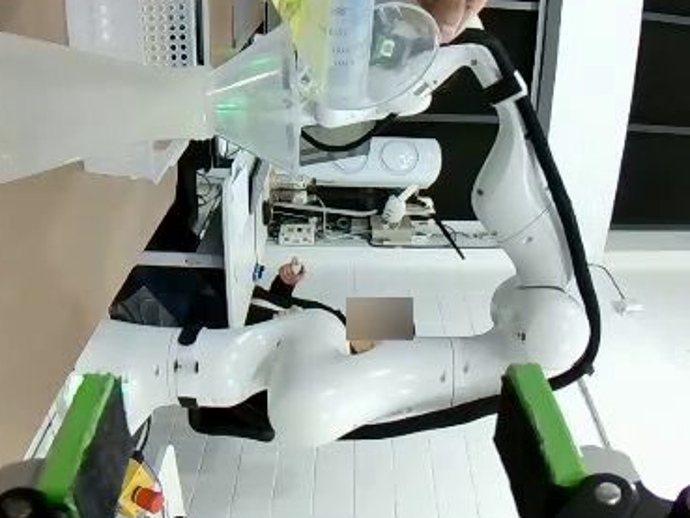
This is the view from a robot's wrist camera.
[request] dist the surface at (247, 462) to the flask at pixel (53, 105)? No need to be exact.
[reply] ~11 ft
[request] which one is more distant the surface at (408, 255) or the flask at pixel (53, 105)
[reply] the surface at (408, 255)
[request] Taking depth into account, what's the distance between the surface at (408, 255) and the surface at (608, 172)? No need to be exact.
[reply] ~5 ft
